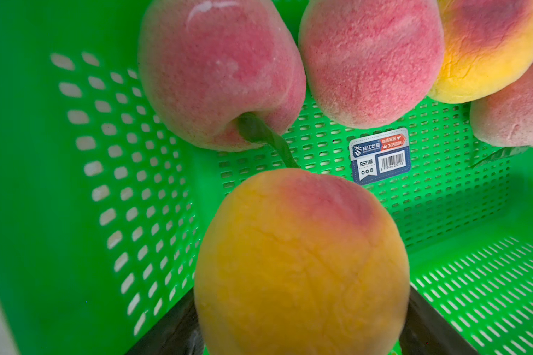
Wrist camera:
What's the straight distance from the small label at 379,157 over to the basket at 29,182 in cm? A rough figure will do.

18

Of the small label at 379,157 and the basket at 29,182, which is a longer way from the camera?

small label

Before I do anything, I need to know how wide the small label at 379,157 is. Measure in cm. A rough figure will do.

3

